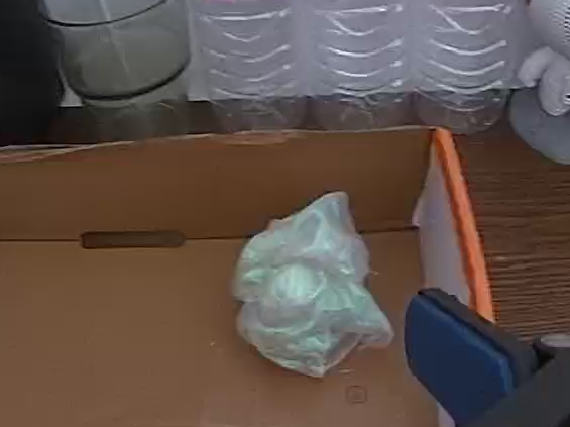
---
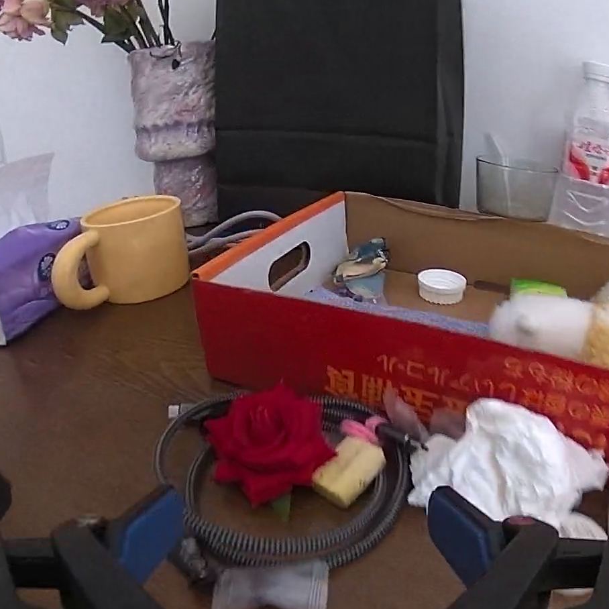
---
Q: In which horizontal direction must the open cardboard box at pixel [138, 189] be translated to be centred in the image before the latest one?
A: right
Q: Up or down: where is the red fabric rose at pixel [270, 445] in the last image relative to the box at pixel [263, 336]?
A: down
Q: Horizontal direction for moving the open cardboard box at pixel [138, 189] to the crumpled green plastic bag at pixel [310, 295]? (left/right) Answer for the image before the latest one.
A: right
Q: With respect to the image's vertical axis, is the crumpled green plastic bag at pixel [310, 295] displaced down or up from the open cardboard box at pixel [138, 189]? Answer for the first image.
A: down
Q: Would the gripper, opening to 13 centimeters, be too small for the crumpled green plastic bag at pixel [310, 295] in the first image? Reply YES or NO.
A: NO
